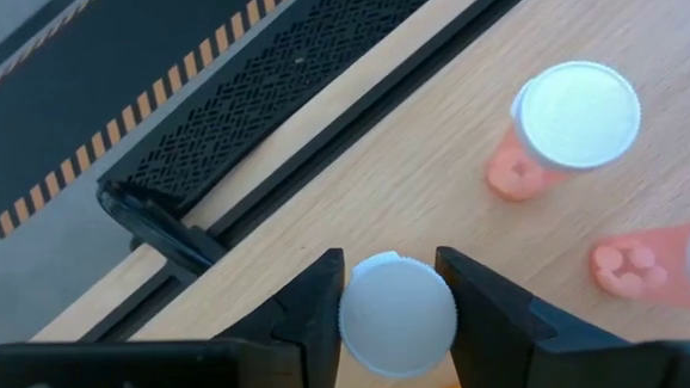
The scene depth at point (443, 232) is 14.9 cm.
The scene depth at point (617, 201) is 13.9 cm.
The scene depth at point (204, 14) is 127.3 cm.
